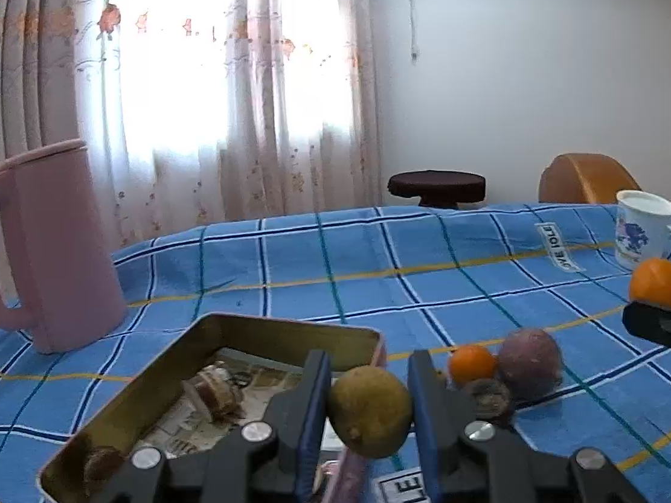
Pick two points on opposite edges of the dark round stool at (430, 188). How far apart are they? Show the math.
Real span ≈ 58.3 cm
Edges: (387, 186), (484, 191)
Span in the image = √((484 - 387)² + (191 - 186)²) = 97 px
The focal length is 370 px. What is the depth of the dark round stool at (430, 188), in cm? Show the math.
Distance from the camera = focal length × real span / span in the image = 370 × 58.3 / 97 = 222.4 cm
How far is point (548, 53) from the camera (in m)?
1.98
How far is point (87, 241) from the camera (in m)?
0.31
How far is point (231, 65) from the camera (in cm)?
120.3
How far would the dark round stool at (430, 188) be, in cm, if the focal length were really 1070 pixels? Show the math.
Distance from the camera = focal length × real span / span in the image = 1070 × 58.3 / 97 = 643.1 cm
